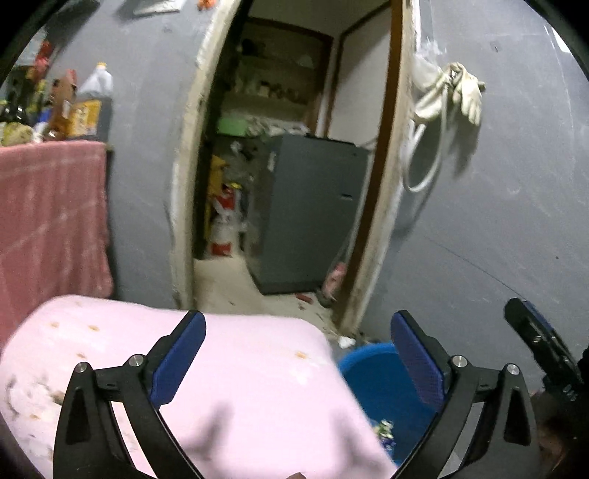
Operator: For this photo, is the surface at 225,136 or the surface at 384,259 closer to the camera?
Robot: The surface at 384,259.
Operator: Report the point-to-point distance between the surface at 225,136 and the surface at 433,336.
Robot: Around 66.5 in.
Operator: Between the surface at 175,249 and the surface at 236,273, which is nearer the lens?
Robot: The surface at 175,249.
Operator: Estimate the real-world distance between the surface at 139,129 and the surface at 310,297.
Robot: Around 45.9 in.
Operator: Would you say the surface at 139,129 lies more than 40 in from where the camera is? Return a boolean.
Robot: False
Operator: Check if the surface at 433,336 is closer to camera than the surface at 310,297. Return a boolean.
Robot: True
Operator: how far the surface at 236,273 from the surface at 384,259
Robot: Around 35.9 in.
